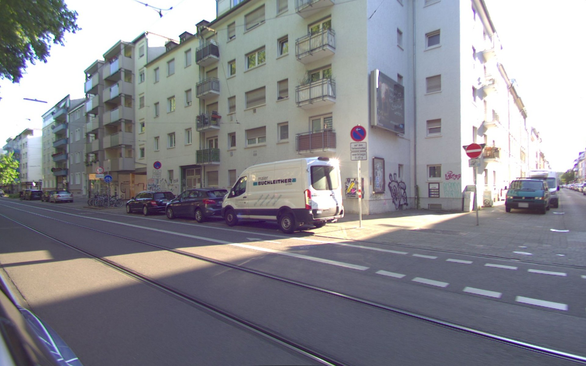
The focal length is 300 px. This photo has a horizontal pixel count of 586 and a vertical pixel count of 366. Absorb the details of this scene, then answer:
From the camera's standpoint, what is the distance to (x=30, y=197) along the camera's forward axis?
4469 centimetres

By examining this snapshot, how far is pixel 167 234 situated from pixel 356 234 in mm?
6567

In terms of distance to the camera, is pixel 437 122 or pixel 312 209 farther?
pixel 437 122

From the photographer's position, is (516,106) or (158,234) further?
(516,106)

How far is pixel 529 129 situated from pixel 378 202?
58.7m

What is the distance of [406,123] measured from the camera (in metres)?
19.5

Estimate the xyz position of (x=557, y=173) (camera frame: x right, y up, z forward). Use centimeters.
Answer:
(1930, 61, 2188)

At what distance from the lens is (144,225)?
13563mm

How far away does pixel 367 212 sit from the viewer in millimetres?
15484

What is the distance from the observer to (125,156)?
120ft

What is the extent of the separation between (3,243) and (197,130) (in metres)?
17.2

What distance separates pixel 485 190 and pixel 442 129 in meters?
6.97

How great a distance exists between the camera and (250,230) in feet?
38.2

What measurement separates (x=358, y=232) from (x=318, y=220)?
1785 mm

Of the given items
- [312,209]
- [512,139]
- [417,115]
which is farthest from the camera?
[512,139]

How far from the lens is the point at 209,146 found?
84.8 feet

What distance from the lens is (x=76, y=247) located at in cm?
797

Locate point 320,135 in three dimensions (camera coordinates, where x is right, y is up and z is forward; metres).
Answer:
(1.73, 2.44, 16.54)

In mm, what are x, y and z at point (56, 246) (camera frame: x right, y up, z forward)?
(-6151, -1667, 8064)

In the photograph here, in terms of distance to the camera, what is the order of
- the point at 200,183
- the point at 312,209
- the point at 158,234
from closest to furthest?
1. the point at 312,209
2. the point at 158,234
3. the point at 200,183

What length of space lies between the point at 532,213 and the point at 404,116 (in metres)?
8.95

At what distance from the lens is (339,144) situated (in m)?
16.6
